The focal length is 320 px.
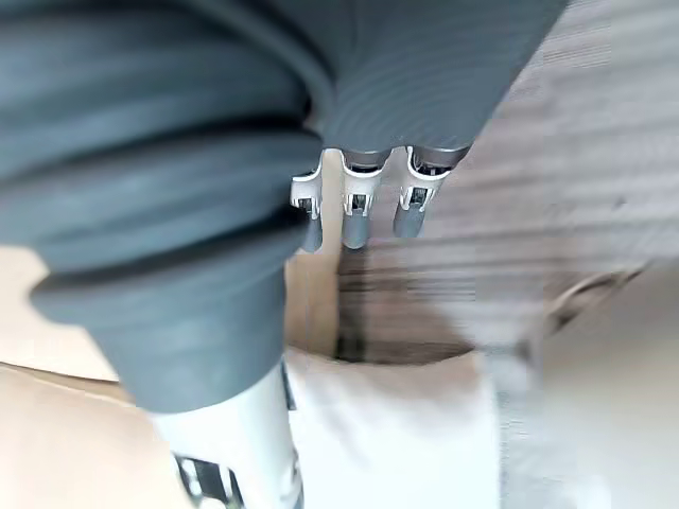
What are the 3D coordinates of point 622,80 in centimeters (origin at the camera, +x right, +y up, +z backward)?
(48.9, 31.7, -52.9)

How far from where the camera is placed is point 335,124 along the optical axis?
77mm

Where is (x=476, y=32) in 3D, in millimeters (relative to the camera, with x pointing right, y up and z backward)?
(28, 45, -61)

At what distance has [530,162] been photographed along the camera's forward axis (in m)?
0.562

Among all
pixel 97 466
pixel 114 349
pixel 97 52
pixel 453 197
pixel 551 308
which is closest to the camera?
pixel 97 52

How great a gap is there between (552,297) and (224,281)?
585 millimetres

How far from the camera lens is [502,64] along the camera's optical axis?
69 millimetres

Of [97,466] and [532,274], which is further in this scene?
[532,274]

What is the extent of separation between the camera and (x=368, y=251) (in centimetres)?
65.1

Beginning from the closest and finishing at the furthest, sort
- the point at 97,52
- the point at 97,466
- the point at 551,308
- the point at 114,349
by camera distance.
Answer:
the point at 97,52, the point at 114,349, the point at 97,466, the point at 551,308

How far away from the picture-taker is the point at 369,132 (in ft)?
0.268

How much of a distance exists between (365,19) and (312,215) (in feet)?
0.315

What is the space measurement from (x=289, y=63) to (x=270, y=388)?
6.4 cm

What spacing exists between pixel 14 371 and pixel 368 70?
0.561m

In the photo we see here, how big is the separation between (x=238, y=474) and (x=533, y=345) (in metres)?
0.555

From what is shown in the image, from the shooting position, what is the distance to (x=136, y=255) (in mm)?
50

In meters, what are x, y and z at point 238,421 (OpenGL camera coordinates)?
(-0.020, -0.033, -0.068)

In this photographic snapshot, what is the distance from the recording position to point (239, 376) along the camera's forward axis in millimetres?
66

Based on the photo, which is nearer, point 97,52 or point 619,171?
point 97,52

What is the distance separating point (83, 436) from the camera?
0.328 meters

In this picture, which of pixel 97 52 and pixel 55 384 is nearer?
pixel 97 52

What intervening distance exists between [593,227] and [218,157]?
24.81 inches

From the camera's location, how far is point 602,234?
19.63 inches
